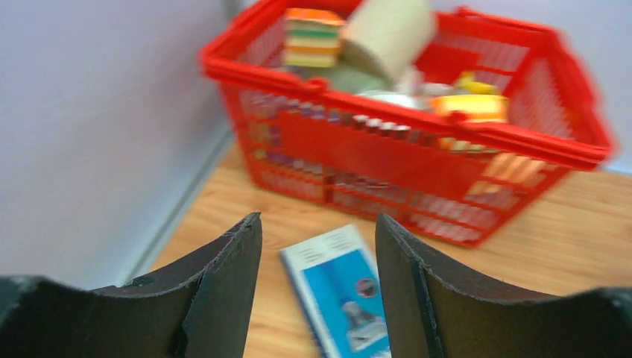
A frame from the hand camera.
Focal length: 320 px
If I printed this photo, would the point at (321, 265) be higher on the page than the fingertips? No
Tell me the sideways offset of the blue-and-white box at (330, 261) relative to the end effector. Right: 1.3 cm
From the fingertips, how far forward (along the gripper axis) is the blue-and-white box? 10.9 cm
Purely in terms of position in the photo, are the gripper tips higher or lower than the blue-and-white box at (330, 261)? Higher
